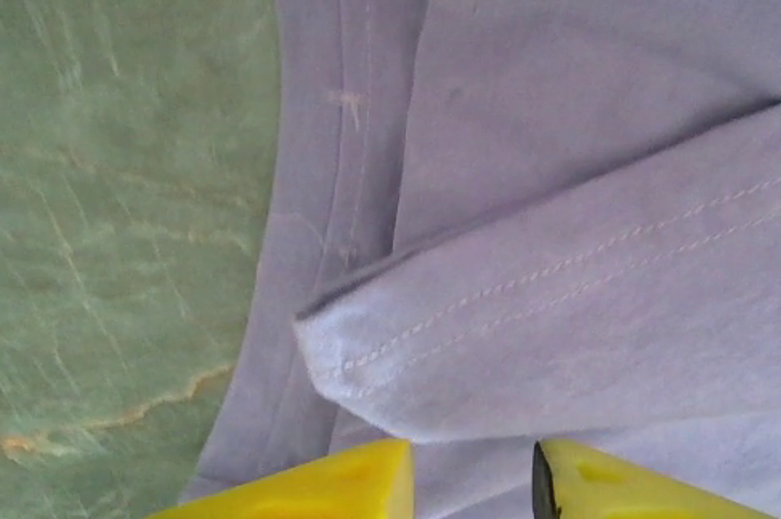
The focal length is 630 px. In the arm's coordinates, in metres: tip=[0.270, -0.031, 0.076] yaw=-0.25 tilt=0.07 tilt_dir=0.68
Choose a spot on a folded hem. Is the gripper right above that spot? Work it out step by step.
Folded hem: at (437, 338)
Going straight down, the gripper lands at: (458, 324)
Gap right in the picture ~ -0.005 m
Gap up in the picture ~ -0.002 m
Picture right, in the arm's axes = (cos(yaw), sin(yaw)) = (cos(-0.25), sin(-0.25)) = (0.969, -0.247)
Picture up, in the arm's axes = (-sin(yaw), cos(yaw)) = (0.247, 0.969)
Move = gap right * picture right + gap up * picture up = -0.005 * (0.969, -0.247) + (-0.002) * (0.247, 0.969) = (-0.005, -0.001) m
New position = tip + move = (0.270, -0.031) + (-0.005, -0.001) = (0.265, -0.032) m
Length of the move = sqrt((-0.005)**2 + (-0.001)**2) = 0.005 m
Lined up (within 0.02 m)? 0.005 < 0.02, so yes
